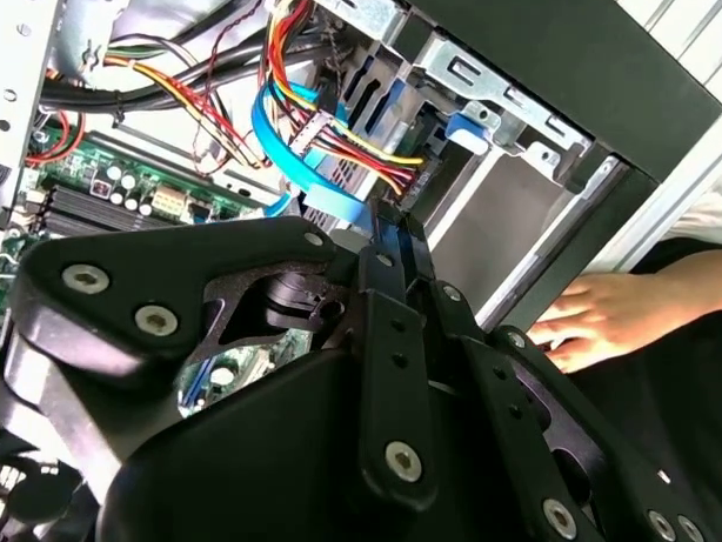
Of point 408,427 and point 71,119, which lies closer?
point 408,427

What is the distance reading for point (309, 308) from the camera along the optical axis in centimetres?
11.2

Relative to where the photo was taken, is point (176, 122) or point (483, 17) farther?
point (176, 122)

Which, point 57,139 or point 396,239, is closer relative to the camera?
point 396,239

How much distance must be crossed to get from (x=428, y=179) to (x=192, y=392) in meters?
0.327

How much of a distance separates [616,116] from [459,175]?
0.063 m

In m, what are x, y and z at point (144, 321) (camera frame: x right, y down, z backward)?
(-0.032, 0.007, -0.068)

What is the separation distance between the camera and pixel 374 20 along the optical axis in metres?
0.140

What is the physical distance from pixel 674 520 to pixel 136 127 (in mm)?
320

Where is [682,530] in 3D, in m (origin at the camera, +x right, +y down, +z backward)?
(0.057, 0.046, -0.082)

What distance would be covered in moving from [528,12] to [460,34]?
23 mm

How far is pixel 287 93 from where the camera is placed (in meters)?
0.158

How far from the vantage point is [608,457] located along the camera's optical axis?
9.2 cm

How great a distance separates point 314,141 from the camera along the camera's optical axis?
16.7 cm

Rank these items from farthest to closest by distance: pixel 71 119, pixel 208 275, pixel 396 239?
pixel 71 119 > pixel 396 239 > pixel 208 275

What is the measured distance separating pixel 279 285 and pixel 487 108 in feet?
0.374

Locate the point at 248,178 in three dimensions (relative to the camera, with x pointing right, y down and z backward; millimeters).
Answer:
(-79, -66, -327)

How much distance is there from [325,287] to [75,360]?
5.6 centimetres

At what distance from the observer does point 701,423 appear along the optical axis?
503 mm

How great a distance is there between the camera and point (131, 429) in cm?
6.6

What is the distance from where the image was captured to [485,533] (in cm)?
6.9

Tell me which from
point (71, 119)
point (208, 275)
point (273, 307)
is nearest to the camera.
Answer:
point (208, 275)

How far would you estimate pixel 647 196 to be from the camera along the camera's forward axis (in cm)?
19.5
